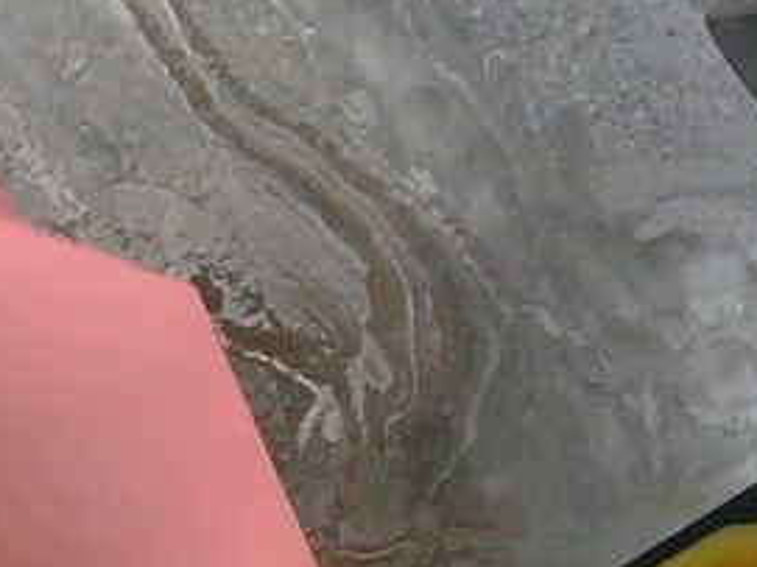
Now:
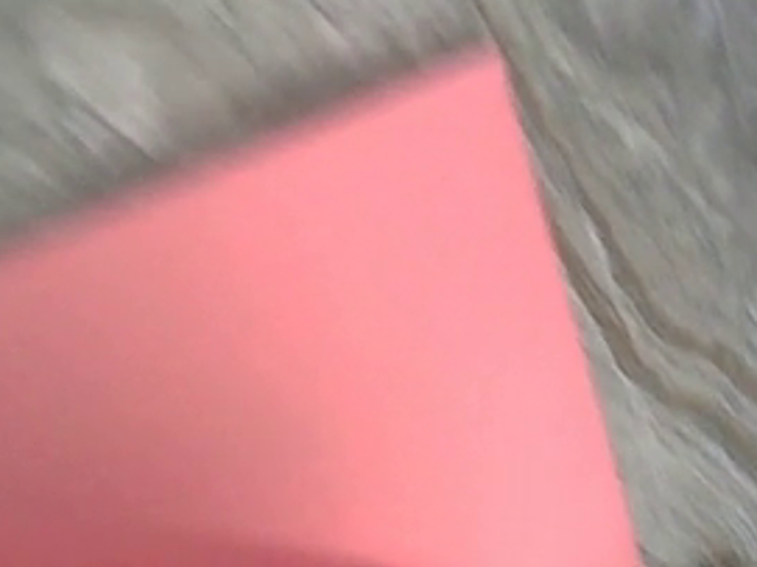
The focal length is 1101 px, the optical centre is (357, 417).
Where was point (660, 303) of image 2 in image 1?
[240, 74]
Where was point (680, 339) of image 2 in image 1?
[263, 109]
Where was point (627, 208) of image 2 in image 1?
out of view
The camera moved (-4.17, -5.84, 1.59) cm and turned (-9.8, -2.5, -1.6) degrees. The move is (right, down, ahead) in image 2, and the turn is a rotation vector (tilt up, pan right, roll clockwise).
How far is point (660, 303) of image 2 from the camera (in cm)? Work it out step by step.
Match in image 1: (240, 74)
Lens distortion: small
Corrected for the turn = (240, 74) rotated by (9.8, 2.5, 1.6) degrees = (295, -148)
Shift in y = -148 - 303 = -451 px
Pixels from centre = -148 - 417 = -565 px
Depth = (focal length * move down - pixels from centre * move ahead) / shift = (1101 * (-5.84) - (-565) * 1.59) / (-451) = (-6429.84 - (-898.35)) / (-451) = -5531.49 / (-451) = 12.3 cm
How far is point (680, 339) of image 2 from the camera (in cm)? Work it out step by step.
Match in image 1: (263, 109)
Lens distortion: small
Corrected for the turn = (263, 109) rotated by (9.8, 2.5, 1.6) degrees = (319, -107)
Shift in y = -107 - 339 = -446 px
Pixels from centre = -107 - 417 = -524 px
Depth = (focal length * move down - pixels from centre * move ahead) / shift = (1101 * (-5.84) - (-524) * 1.59) / (-446) = (-6429.84 - (-833.16)) / (-446) = -5596.68 / (-446) = 12.5 cm
